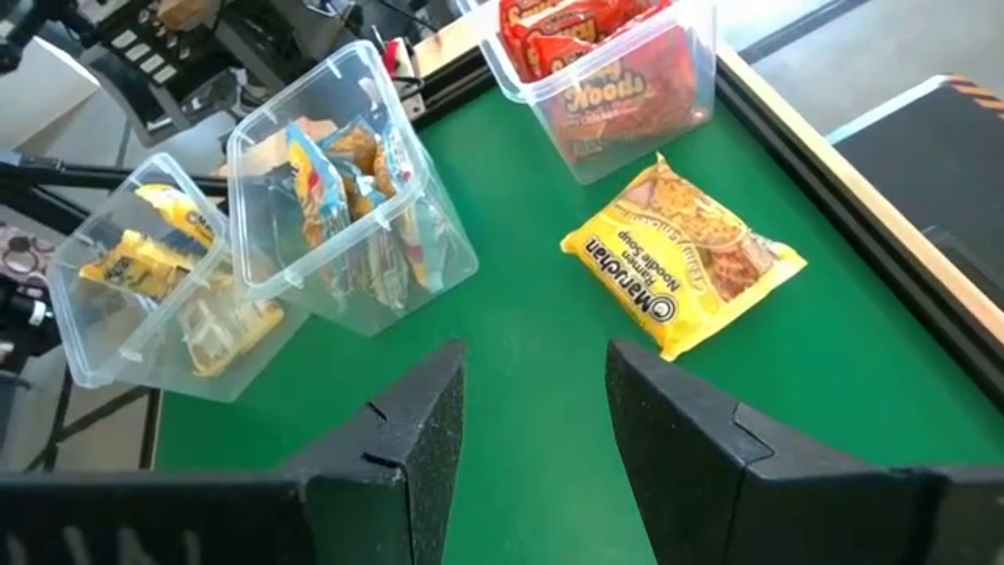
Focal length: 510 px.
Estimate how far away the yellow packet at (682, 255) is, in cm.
41.4
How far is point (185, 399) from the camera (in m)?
0.62
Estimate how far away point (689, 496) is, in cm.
7.2
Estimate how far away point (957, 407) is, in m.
0.31
